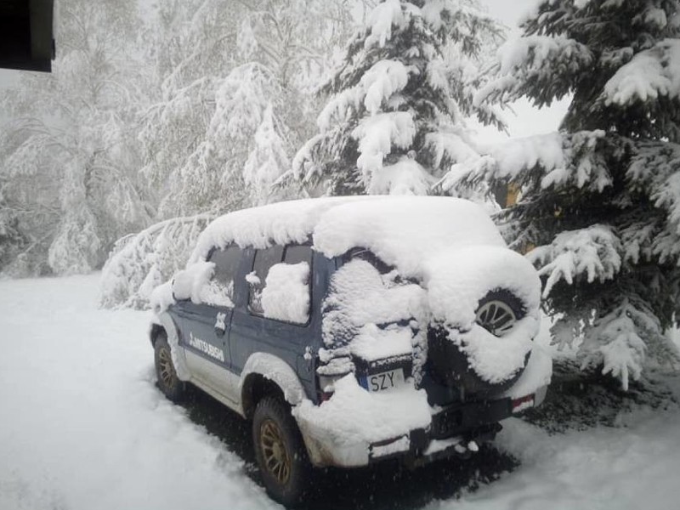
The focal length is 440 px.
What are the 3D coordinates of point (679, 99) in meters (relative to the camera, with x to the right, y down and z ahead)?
(2.86, -1.31, 3.71)

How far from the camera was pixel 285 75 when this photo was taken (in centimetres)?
1179

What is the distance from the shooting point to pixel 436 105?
25.2 ft

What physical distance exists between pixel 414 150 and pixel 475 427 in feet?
18.1

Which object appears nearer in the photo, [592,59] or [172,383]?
[592,59]

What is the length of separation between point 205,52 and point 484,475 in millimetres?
11944

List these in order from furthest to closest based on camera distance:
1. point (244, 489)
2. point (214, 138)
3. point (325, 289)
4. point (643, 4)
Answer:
1. point (214, 138)
2. point (643, 4)
3. point (244, 489)
4. point (325, 289)

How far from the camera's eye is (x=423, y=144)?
7.47 m

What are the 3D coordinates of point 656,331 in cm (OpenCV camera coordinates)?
(287, 69, 399)

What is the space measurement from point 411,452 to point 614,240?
2747 mm

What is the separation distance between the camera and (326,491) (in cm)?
343

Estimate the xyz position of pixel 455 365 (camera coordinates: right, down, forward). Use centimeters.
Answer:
(72, 69, 277)

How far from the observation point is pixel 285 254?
3.42 meters

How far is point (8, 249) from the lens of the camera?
19.7 metres

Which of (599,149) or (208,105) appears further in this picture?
(208,105)

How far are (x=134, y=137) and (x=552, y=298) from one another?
51.8ft

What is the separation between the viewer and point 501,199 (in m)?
5.57

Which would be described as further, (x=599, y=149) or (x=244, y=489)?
(x=599, y=149)

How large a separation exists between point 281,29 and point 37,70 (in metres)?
8.98

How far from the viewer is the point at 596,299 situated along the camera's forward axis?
445cm

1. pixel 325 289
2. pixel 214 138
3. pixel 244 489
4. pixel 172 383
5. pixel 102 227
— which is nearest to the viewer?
pixel 325 289

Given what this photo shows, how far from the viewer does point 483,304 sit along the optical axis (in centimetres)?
285

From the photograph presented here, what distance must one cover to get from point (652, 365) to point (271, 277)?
413 centimetres
